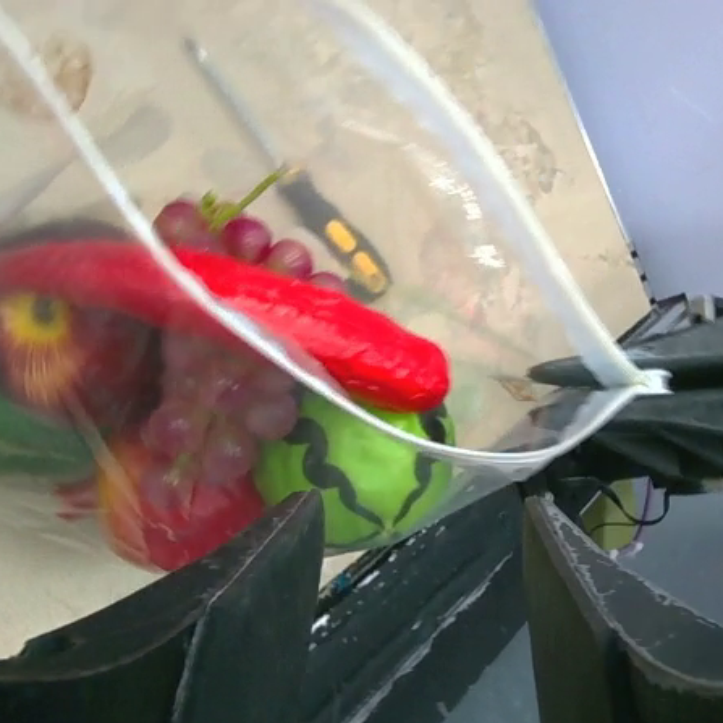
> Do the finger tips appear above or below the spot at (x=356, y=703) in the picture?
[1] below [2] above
2
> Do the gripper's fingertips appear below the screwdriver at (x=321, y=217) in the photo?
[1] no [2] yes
2
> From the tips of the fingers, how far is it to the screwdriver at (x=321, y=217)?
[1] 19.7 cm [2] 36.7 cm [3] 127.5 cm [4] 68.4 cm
2
